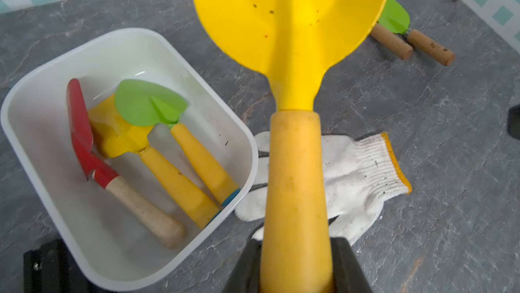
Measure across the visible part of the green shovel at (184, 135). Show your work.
Actual span ≈ 18.2 cm
Edge pixels: (122, 80), (230, 176)
Span in the image = √((230 - 122)² + (176 - 80)²) = 144 px
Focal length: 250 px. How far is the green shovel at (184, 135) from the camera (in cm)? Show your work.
Distance = focal length · actual span / span in the image = 250 · 18.2 / 144 = 31.6 cm
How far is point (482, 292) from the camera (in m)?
0.273
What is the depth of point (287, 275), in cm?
6.4
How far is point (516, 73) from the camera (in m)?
0.444
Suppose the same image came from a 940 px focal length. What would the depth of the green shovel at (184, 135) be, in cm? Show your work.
Distance = focal length · actual span / span in the image = 940 · 18.2 / 144 = 118.8 cm
